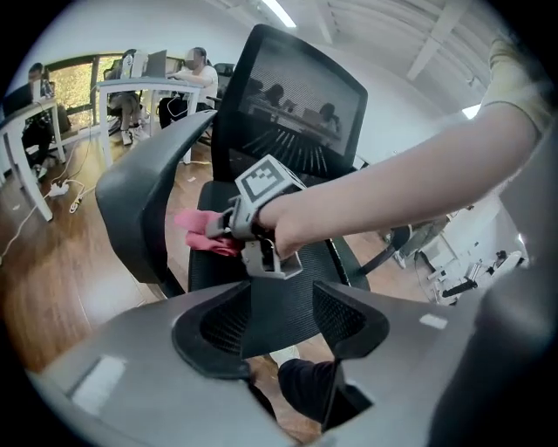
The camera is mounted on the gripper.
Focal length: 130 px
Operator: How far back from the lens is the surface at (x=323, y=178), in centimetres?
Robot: 44.6 centimetres.
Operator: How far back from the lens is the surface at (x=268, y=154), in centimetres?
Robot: 34.8 centimetres.
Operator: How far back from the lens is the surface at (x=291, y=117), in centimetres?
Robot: 30.5 centimetres.
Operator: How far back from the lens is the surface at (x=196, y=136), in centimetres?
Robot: 13.0 centimetres.
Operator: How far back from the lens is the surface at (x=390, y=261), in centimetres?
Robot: 136.3 centimetres.
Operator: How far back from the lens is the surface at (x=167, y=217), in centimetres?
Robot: 63.5 centimetres.
